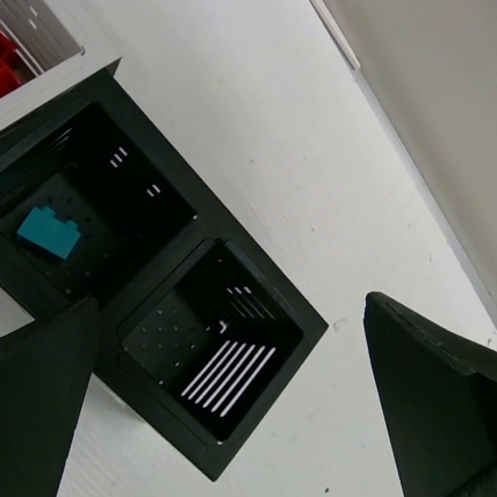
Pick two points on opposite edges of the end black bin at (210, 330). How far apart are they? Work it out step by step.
Actual size ≈ 18.7 cm
Edge pixels: (3, 132), (280, 389)
Apparent size = √((280 - 3)² + (389 - 132)²) = 378 px
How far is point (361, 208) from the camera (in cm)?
46.5
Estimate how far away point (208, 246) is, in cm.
24.1
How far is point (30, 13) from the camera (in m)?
0.233
